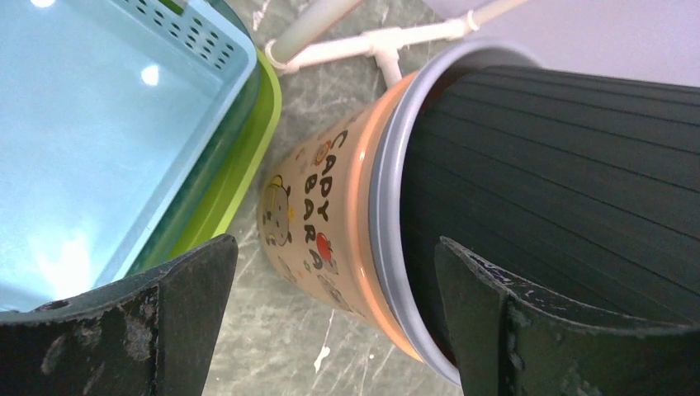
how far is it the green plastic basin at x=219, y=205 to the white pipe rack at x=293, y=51 About 0.178 m.
